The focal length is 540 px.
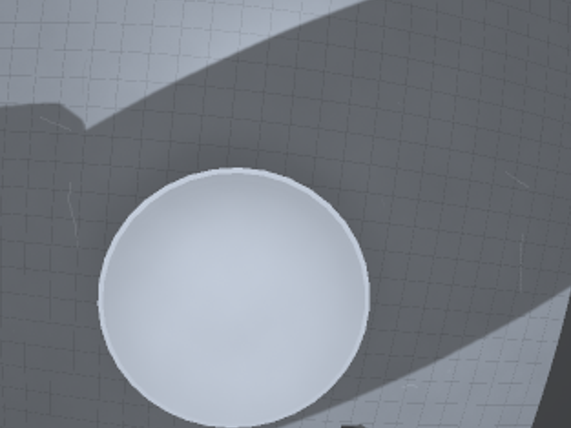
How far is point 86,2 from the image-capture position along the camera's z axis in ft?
1.000

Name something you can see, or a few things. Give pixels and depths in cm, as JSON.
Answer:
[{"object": "bowl", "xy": [234, 297], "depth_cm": 33.8}]

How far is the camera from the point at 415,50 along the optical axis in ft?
1.102

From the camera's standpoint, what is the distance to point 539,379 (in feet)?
1.257

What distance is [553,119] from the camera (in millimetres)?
355

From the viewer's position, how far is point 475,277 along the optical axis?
0.362 metres

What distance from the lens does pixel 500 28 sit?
34.1 centimetres

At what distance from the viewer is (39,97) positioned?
0.309 metres

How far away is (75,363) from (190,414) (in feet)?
0.296

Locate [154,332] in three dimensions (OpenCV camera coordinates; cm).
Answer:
(-8.3, 7.5, 32.7)

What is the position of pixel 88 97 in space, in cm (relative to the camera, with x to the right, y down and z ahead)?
(-12.0, -7.5, 31.3)

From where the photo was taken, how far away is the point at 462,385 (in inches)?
14.71
